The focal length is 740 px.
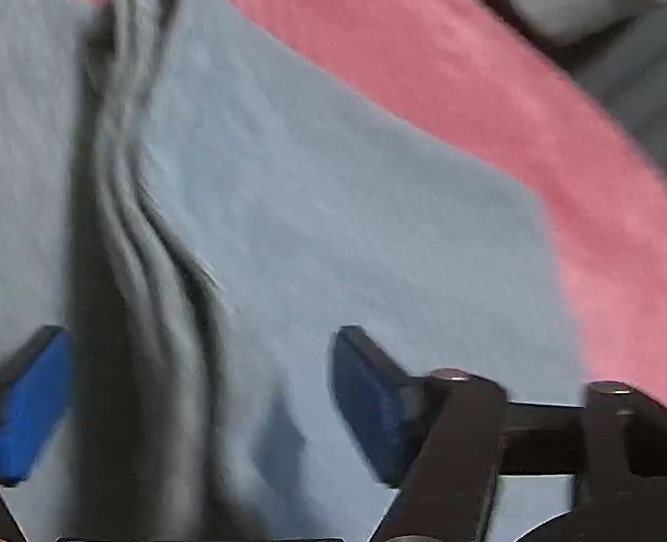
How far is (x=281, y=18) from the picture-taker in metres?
0.38

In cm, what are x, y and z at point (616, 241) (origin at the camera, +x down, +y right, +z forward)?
(-2.0, 26.2, 64.2)

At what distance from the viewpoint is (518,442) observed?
0.319 feet

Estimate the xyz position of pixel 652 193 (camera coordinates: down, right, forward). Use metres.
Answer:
(-0.083, 0.399, 0.844)

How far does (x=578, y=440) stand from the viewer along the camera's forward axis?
9.3cm

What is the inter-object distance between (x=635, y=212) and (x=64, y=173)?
672 millimetres

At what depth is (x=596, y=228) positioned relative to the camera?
0.61 m

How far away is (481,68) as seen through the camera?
1.943 feet

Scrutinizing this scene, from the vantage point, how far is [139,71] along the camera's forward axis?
0.22 meters

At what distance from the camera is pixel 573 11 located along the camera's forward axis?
1.53 meters

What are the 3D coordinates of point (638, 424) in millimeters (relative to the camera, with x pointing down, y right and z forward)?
(22, 42, 93)

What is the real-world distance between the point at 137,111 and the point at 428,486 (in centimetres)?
16.1

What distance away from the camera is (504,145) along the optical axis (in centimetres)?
53.8

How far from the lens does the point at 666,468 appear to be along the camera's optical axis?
86 mm
